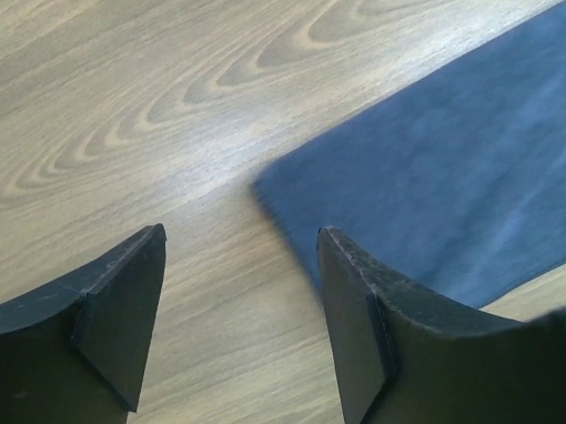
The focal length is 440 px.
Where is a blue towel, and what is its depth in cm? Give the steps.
Location: (470, 180)
Opposite edges: (426, 76), (534, 277)
Apparent size = sqrt((534 - 426)^2 + (277 - 76)^2) = 228 px
Real size ≈ 13.9 cm
Depth = focal length * real size / apparent size = 440 * 13.9 / 228 = 26.8 cm
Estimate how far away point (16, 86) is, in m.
0.275
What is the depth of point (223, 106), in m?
0.271
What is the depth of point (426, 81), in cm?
26.3
